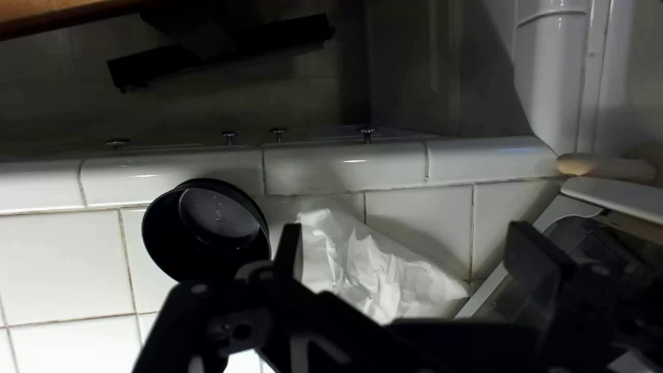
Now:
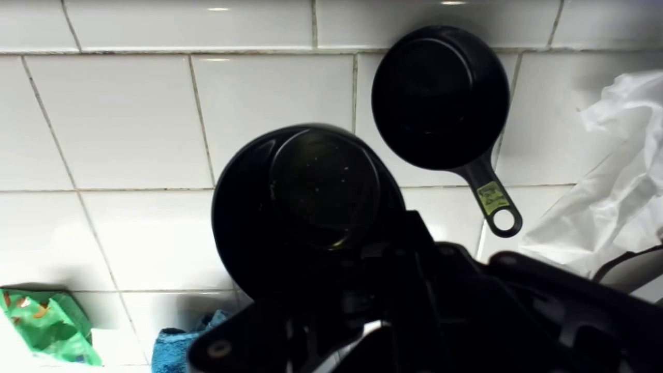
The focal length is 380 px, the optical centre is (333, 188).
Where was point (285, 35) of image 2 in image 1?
[61, 199]
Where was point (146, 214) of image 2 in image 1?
out of view
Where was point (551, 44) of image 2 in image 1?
[266, 193]
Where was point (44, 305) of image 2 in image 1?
out of view
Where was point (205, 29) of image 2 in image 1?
out of view
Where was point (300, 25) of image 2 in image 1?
[72, 191]
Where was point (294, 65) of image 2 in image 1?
[71, 219]
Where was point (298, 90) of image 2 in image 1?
[76, 238]
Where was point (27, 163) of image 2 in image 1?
out of view
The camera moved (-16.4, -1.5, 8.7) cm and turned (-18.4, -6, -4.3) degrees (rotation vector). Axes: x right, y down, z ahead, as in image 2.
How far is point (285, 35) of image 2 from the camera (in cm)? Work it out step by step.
In image 1: (61, 199)
Lens distortion: small
Corrected for the turn = (61, 199) rotated by (18.4, 6, 4.3) degrees = (110, 58)
Shift in x = 110 − 285 = -175 px
Pixels from centre = 110 − 333 = -223 px
Depth = (focal length × move right − pixels from centre × move ahead) / shift = (380 × (-16.4) − (-223) × 8.7) / (-175) = (-6232 − (-1940.1)) / (-175) = -4291.9 / (-175) = 24.5 cm
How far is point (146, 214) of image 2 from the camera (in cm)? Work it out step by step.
In image 1: out of view, so can't triangulate
Depth by eye ≈ 31.8 cm
